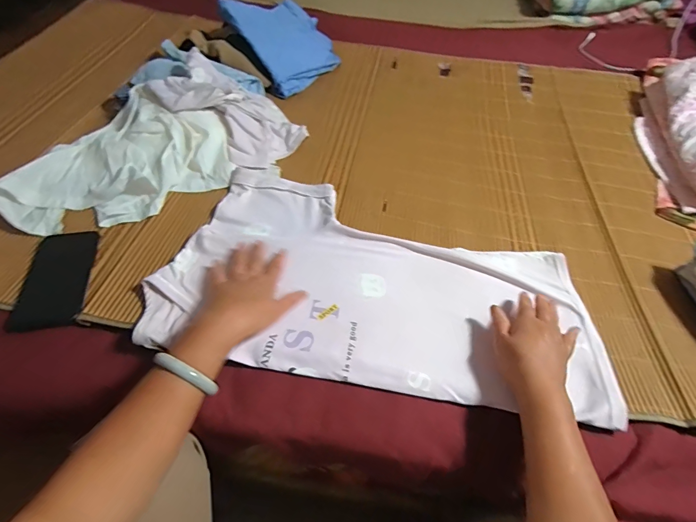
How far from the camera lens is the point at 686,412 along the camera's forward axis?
0.442 m

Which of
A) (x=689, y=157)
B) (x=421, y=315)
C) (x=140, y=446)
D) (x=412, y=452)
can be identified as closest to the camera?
(x=140, y=446)

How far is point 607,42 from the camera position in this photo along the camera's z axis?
1.162m

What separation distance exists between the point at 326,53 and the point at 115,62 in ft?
1.740

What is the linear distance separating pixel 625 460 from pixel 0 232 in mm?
891

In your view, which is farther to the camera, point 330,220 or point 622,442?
point 330,220

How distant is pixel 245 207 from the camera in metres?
0.626

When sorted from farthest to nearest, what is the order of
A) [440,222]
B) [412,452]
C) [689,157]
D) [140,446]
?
[689,157]
[440,222]
[412,452]
[140,446]

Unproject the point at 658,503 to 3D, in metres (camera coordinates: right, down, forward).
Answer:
(0.350, 0.275, 0.409)

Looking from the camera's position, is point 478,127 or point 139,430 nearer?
point 139,430

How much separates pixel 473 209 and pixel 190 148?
533 millimetres

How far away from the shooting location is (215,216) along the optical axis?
0.606 metres

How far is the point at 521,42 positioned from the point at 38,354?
146.2cm

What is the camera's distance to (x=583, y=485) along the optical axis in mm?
328

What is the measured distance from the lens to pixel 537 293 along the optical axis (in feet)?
1.790

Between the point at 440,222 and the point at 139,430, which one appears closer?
the point at 139,430

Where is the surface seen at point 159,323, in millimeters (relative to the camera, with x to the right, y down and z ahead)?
(-243, 81, 468)

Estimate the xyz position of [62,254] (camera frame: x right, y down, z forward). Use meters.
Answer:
(-0.417, -0.010, 0.530)

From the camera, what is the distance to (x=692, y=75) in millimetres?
824

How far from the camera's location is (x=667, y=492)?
41.1 cm

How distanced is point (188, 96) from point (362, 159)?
0.344 m

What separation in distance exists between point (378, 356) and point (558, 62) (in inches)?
45.27

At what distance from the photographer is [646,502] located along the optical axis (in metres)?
0.410
